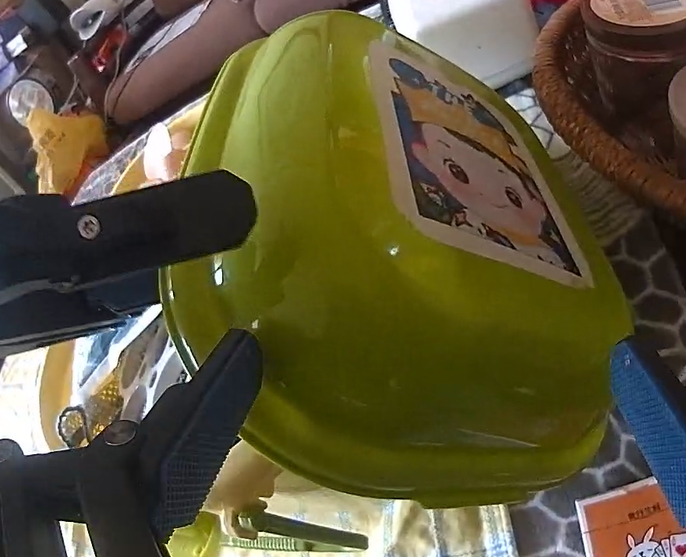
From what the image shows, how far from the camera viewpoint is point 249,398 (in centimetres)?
11.5

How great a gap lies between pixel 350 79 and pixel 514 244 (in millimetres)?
91

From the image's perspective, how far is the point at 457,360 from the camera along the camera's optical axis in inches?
5.18

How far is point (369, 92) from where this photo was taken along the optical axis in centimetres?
18.0

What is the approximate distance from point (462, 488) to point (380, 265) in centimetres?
8.2

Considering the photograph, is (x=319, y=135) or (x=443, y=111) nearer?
(x=319, y=135)

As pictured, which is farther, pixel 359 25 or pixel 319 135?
pixel 359 25

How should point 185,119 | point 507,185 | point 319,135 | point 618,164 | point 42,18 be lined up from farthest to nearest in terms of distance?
point 42,18 → point 185,119 → point 618,164 → point 507,185 → point 319,135

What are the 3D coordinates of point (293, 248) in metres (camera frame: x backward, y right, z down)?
(-0.135, -0.014, -0.008)

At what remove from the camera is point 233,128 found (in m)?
0.182

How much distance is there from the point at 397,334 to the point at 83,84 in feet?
5.336

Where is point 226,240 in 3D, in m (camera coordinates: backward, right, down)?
(-0.114, -0.028, -0.009)

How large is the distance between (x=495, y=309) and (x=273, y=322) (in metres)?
0.063

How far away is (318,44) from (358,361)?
144mm

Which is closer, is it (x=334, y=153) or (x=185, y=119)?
(x=334, y=153)

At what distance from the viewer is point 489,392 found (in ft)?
0.452

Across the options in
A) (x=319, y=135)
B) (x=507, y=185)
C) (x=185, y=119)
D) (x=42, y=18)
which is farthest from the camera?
(x=42, y=18)

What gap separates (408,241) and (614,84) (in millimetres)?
231

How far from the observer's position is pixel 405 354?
0.425 ft

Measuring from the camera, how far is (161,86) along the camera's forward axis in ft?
4.152

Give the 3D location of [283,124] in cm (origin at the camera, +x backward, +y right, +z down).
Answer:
(-16.3, -2.2, -5.3)

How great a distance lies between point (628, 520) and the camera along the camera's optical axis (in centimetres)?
17.2

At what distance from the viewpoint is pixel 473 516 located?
0.748 ft
